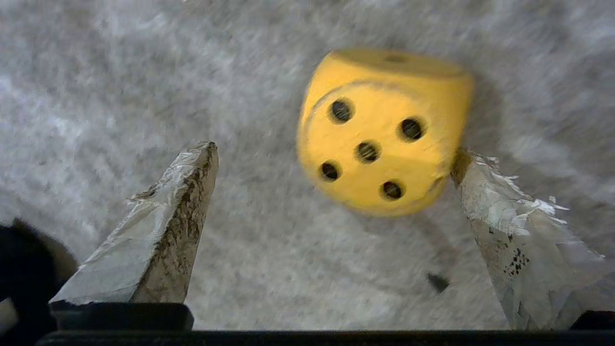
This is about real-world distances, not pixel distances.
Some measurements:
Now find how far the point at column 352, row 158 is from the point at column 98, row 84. Looks like 0.186 metres.
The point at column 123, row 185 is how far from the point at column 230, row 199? About 0.100 metres.
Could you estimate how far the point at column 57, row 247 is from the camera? 0.336 metres from the camera.
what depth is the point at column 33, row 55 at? Close to 0.206 metres.
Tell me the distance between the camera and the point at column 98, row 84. I'd estimate 0.197 metres.
